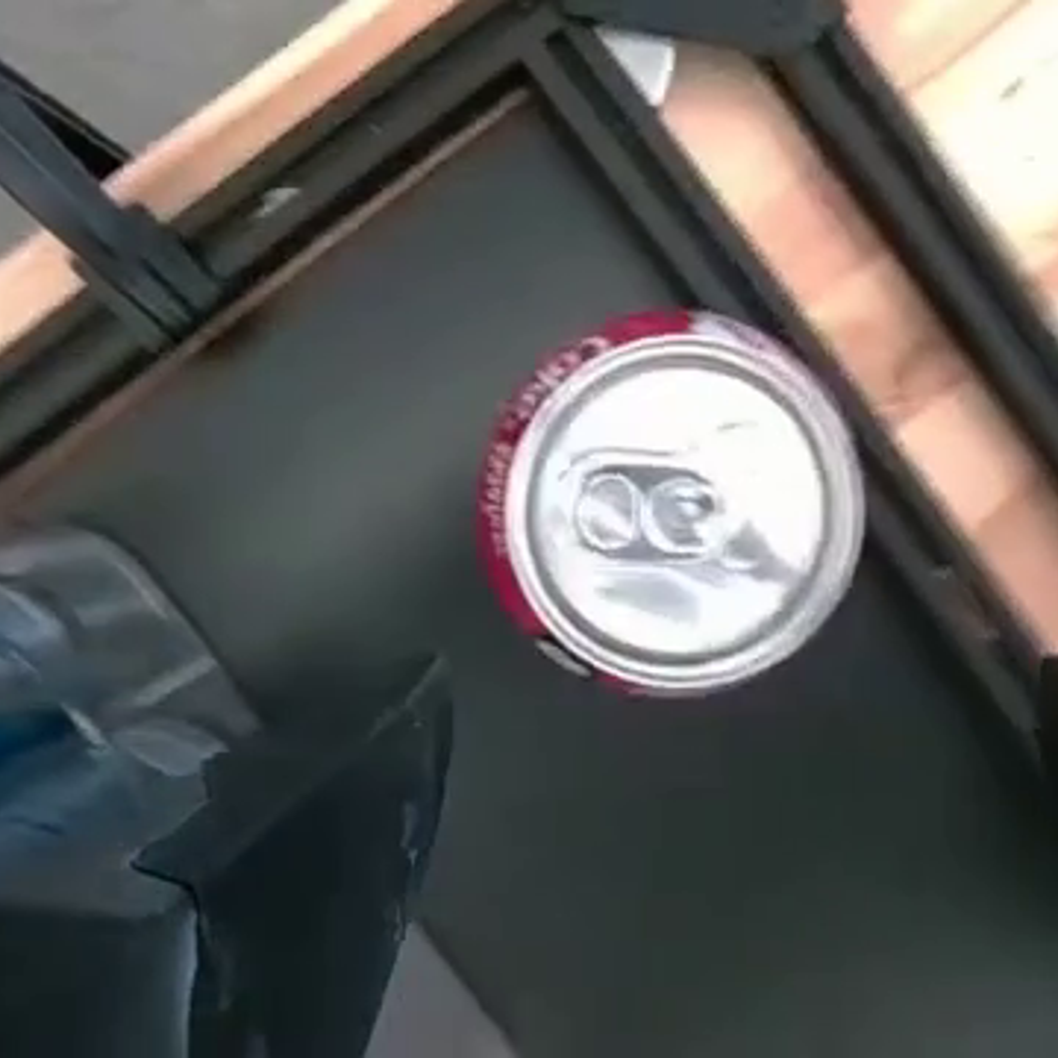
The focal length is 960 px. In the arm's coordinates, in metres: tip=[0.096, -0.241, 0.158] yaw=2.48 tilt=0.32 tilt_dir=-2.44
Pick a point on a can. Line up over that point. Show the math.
Can: at (671, 489)
Where the gripper would land: (705, 647)
Offset right in the image ≈ -0.005 m
Offset up in the image ≈ 0.023 m
Image right, in the arm's axes = (cos(yaw), sin(yaw)) = (cos(2.48), sin(2.48)) = (-0.789, 0.614)
Image up, in the arm's axes = (-sin(yaw), cos(yaw)) = (-0.614, -0.789)
Move = offset right * image right + offset up * image up = -0.005 * (-0.789, 0.614) + 0.023 * (-0.614, -0.789) = (-0.010, -0.021) m
New position = tip + move = (0.096, -0.241) + (-0.010, -0.021) = (0.086, -0.262) m
Distance to move = sqrt((-0.010)^2 + (-0.021)^2) = 0.023 m
Lined up already (within 0.02 m)? 0.023 >= 0.02, so no
